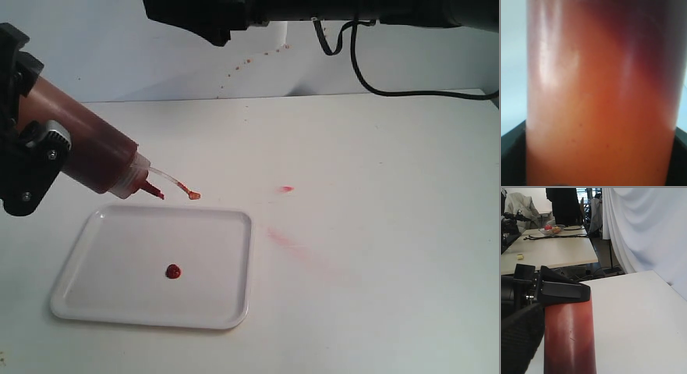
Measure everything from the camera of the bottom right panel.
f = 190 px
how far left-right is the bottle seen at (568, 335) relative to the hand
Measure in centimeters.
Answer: 6.4 cm left.
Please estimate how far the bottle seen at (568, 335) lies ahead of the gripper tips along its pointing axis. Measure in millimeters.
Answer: 100 mm.
